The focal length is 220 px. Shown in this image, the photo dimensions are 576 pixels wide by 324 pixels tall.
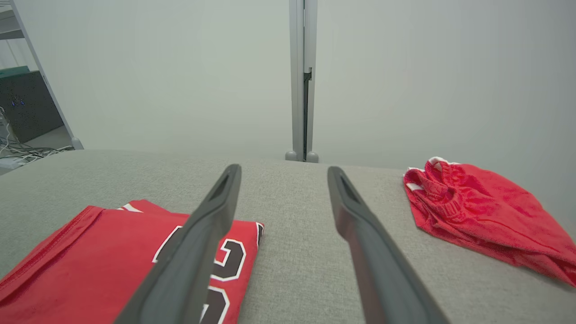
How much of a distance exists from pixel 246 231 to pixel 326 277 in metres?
0.09

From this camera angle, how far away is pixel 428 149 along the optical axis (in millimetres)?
651

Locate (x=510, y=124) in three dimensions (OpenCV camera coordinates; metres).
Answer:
(0.605, -0.094, 0.568)

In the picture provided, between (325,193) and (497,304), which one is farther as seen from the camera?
(325,193)

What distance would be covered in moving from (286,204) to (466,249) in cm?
21.6

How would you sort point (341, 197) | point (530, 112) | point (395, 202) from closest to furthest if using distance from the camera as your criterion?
point (341, 197) → point (395, 202) → point (530, 112)

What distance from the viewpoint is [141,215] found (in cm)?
24.3

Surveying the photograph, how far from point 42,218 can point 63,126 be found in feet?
7.50

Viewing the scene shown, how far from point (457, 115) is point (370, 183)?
1.418 feet

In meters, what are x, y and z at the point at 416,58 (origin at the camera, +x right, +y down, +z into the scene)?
(0.329, -0.256, 0.547)

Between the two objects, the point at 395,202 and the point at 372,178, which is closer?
the point at 395,202

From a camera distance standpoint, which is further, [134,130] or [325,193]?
[134,130]

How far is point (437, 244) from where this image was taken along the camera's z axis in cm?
24.4

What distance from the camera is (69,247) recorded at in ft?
0.68

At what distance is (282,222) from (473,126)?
2.073 feet

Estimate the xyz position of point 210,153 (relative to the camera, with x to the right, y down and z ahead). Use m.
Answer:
(-0.286, -0.025, 0.825)

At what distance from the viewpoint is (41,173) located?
41.3 cm

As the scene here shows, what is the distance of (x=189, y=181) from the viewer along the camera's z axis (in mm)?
371

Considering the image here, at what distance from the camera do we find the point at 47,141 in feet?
5.29

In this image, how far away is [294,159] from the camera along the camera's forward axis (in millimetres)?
755

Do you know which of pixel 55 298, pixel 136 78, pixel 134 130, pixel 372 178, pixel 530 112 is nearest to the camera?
pixel 55 298

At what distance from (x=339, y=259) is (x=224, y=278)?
11.6 cm

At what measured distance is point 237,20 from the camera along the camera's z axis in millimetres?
591
